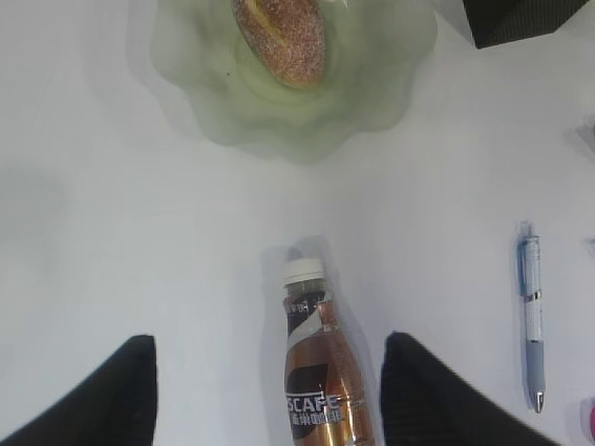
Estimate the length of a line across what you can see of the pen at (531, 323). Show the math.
Real size ≈ 14.4 cm
Edges: (528, 229), (535, 409)
Size in pixels = √((535 − 528)² + (409 − 229)²) = 180 px
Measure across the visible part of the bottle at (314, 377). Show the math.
Real size ≈ 5.6 cm
Edges: (284, 383), (359, 370)
Size in pixels = √((359 − 284)² + (383 − 370)²) = 76 px
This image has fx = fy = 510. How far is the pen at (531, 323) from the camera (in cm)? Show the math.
Distance = focal length × real size / size in pixels = 510 × 14.4 / 180 = 40.8 cm
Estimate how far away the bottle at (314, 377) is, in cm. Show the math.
Distance = focal length × real size / size in pixels = 510 × 5.6 / 76 = 37.6 cm
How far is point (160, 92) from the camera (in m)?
0.45
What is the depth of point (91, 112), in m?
0.45
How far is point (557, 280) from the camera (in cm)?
42.5
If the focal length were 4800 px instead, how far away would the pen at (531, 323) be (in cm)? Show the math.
Distance = focal length × real size / size in pixels = 4800 × 14.4 / 180 = 384.0 cm
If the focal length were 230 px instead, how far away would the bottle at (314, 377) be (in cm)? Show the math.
Distance = focal length × real size / size in pixels = 230 × 5.6 / 76 = 16.9 cm
